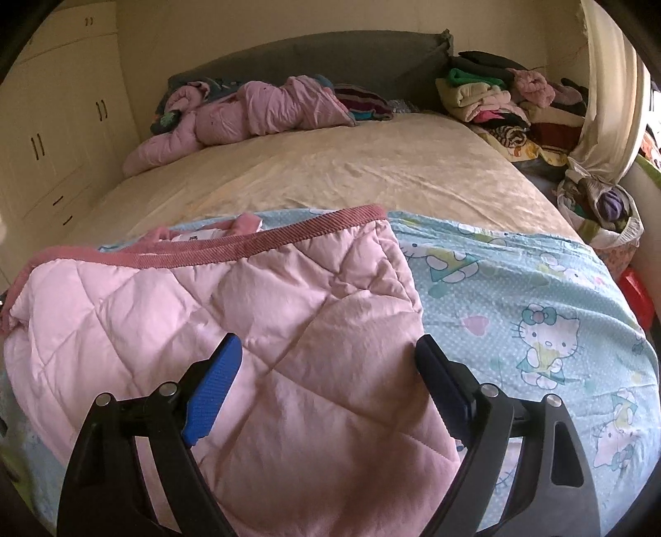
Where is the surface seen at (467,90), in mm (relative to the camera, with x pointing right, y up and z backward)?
(712, 934, -907)

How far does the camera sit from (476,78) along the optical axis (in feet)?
2.83

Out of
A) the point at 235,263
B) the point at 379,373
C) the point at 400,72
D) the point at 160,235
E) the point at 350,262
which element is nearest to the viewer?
the point at 379,373

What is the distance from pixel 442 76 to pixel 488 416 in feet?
6.04

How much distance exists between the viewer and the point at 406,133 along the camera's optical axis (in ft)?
2.78

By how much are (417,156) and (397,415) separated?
0.70 meters

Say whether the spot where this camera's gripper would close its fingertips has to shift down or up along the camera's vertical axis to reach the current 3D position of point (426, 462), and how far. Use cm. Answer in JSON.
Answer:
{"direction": "down", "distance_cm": 4.1}

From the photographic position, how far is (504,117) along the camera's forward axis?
86.7cm

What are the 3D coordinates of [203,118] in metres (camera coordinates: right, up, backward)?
(-0.646, 0.788, -1.015)

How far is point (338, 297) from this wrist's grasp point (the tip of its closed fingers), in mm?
30

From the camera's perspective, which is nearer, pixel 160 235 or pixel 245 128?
pixel 160 235

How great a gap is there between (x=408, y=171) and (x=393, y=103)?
3.363 ft

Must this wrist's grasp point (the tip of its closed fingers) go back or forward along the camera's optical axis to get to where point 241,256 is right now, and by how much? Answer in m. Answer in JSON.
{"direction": "forward", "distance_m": 0.047}

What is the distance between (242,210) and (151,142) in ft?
3.81

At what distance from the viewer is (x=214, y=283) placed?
0.560ft

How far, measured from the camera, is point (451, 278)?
0.941ft

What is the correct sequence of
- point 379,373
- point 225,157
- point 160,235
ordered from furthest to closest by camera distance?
point 225,157
point 160,235
point 379,373

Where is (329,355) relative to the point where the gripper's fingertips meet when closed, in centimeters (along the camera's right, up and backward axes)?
(-0.1, -0.5, 0.9)

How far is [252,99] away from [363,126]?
20.45 inches

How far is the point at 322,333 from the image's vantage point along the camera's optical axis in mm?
131

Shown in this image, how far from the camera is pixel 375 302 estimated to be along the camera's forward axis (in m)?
0.14

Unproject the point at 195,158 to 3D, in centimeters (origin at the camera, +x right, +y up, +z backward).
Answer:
(-63.6, 54.1, -99.9)

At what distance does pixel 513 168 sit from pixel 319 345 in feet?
2.55

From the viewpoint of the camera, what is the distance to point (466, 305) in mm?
260

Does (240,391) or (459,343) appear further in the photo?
(459,343)

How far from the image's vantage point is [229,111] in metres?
0.98

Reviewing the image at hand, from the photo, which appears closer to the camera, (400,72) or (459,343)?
(459,343)
